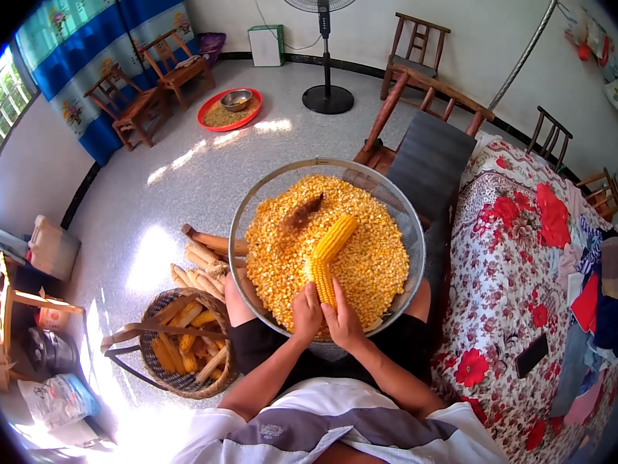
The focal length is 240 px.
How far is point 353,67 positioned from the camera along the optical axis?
170.8 centimetres

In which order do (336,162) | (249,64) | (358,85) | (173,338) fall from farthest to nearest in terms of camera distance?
(249,64) > (358,85) > (173,338) > (336,162)

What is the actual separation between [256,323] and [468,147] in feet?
2.86

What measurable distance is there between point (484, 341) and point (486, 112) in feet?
2.40

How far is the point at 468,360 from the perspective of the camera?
456 millimetres

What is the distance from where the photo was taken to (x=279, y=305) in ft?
1.82

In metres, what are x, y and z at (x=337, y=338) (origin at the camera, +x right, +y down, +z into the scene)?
(0.057, 0.217, 0.448)

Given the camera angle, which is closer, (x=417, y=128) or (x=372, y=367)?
(x=372, y=367)

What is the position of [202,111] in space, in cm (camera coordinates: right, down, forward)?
(-79.4, -88.0, 146.0)

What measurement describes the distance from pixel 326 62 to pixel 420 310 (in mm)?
1433

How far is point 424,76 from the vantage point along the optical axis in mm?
628

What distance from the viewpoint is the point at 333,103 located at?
4.787 feet

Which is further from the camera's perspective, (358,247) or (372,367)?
(358,247)

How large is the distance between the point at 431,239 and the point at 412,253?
0.59 metres

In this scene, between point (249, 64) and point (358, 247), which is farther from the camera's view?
point (249, 64)

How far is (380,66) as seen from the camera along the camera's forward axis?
4.660 feet

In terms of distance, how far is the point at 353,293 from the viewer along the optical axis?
568mm

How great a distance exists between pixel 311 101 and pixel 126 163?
1.42 m

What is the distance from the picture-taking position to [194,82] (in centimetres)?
157.4

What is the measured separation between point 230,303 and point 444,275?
0.77 meters

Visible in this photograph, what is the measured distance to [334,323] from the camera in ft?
1.49

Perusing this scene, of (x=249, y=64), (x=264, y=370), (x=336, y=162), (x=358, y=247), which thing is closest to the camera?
(x=264, y=370)

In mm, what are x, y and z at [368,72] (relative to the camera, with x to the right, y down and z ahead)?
(501, -1389, 1677)
